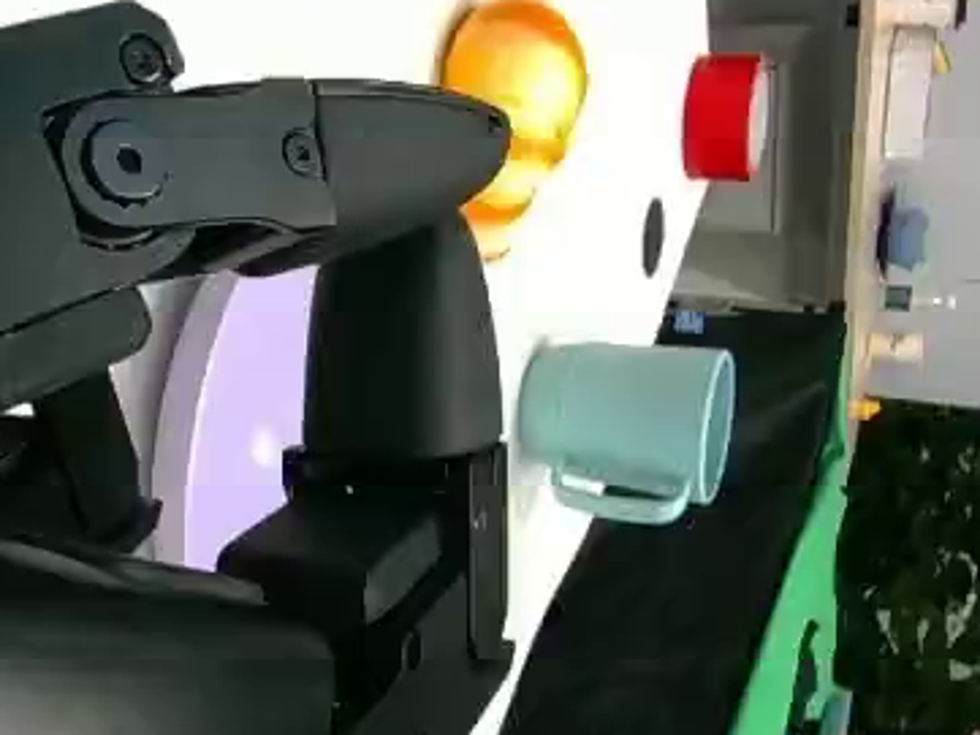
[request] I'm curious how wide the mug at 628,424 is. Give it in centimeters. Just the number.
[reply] 11.2
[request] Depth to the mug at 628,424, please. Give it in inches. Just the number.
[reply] 20.5
